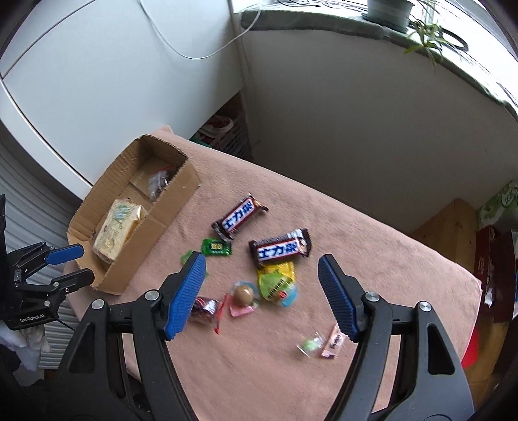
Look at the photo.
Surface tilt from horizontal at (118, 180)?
approximately 79 degrees
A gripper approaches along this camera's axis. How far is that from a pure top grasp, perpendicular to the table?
approximately 26 degrees
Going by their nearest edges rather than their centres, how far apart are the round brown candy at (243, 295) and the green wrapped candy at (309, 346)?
approximately 8.4 cm
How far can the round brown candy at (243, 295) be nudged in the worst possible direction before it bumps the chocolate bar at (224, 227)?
approximately 6.2 cm
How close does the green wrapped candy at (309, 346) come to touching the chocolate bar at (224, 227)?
approximately 16.5 cm
